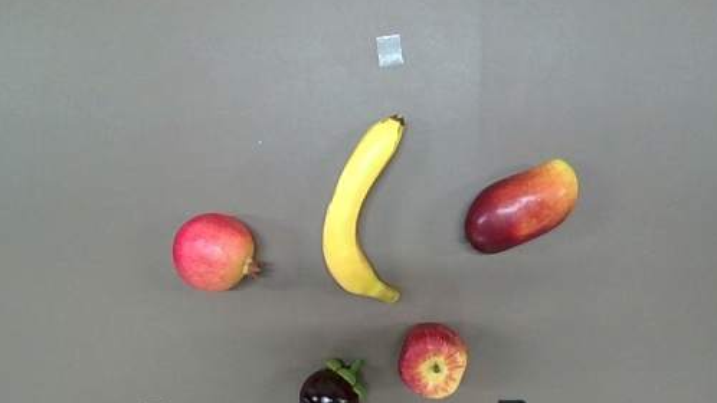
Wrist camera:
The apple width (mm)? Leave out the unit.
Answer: 62
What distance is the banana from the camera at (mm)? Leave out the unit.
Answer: 558
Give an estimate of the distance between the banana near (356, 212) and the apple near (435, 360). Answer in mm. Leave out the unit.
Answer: 163
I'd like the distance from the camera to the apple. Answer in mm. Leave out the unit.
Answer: 535
